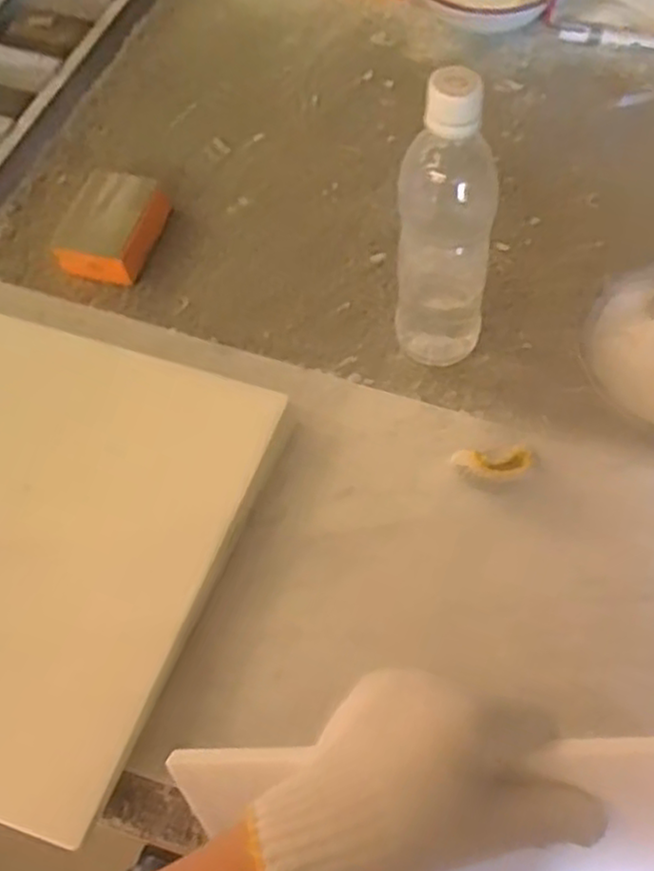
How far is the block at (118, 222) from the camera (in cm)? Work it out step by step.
Edges: (138, 175), (83, 280)
Physical size ≈ 9.5 cm
Apparent size = √((138 − 83)² + (280 − 175)²) = 119 px
Focal length ≈ 720 px
Depth = focal length × physical size ÷ apparent size = 720 × 9.5 ÷ 119 = 57.5 cm
